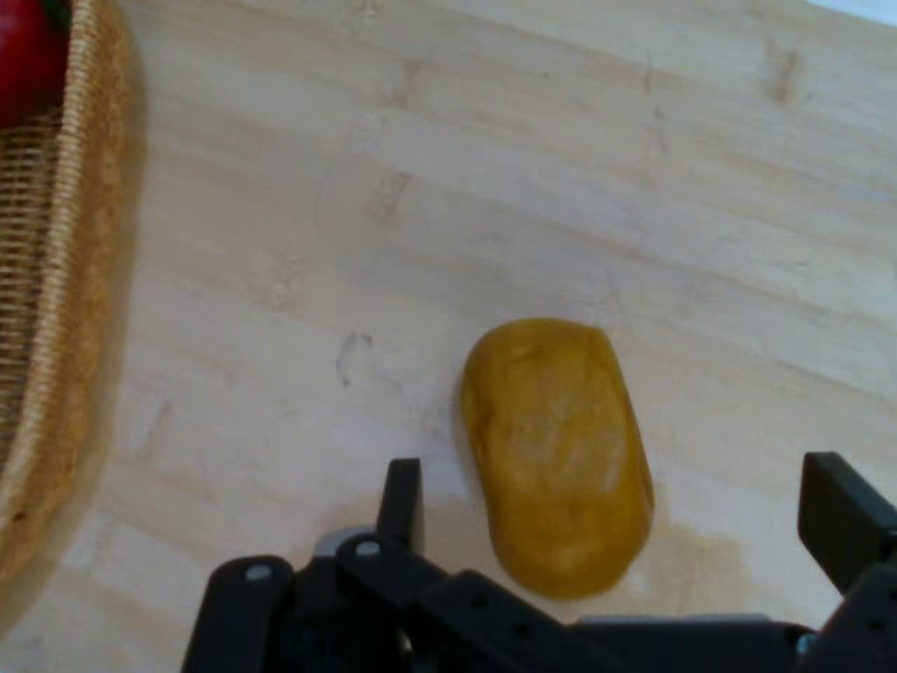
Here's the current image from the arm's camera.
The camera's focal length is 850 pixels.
Operator: What would a ruler say the brownish-yellow potato is, lengthwise?
Options: 1.7 cm | 2.9 cm | 5.2 cm | 9.2 cm
Robot: 9.2 cm
Operator: how far away is the brownish-yellow potato from the camera in this shot
Options: 26.2 cm | 17.9 cm | 12.3 cm
Robot: 26.2 cm
Operator: Estimate the brownish-yellow potato's real width, not how big it looks in the image.
Options: 2.8 cm | 5.2 cm
Robot: 5.2 cm
